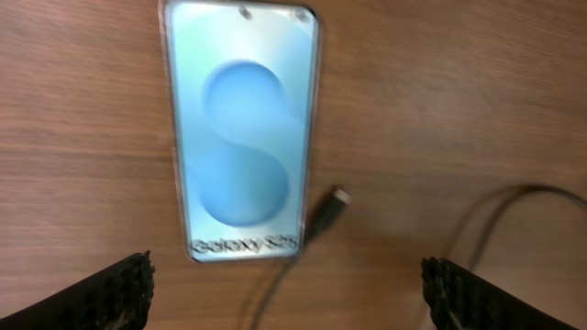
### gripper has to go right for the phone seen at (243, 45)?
No.

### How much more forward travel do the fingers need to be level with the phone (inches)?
3.1

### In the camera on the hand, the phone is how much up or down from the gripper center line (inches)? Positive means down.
-2.4

